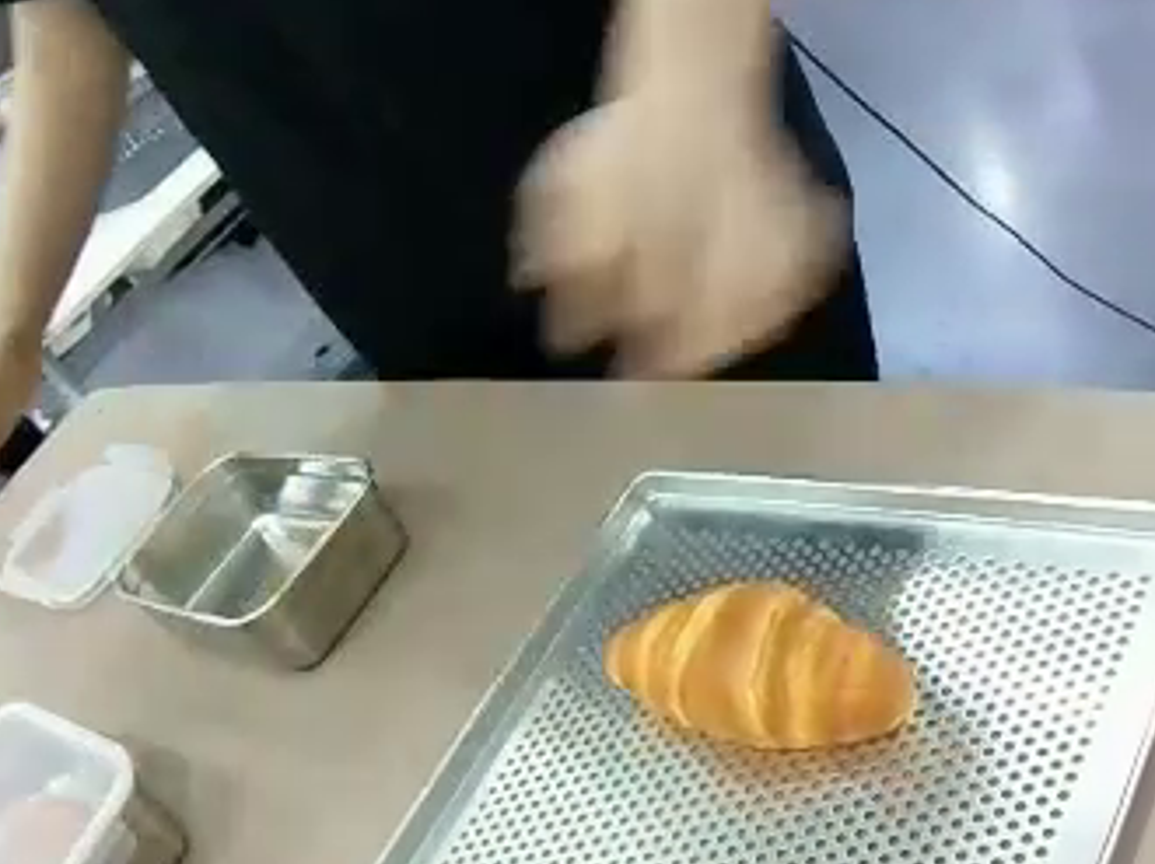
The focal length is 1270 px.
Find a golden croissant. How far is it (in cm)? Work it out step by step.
Location: (747, 662)
Edges: (761, 582), (761, 746)
Size in the image = 746 - 582 = 164 px
Actual size ≈ 6.6 cm
Distance from the camera = focal length * actual size / size in the image = 1270 * 6.6 / 164 = 51.1 cm
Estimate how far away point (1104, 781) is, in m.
0.433
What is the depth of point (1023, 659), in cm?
48.6
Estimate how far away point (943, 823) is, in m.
0.454
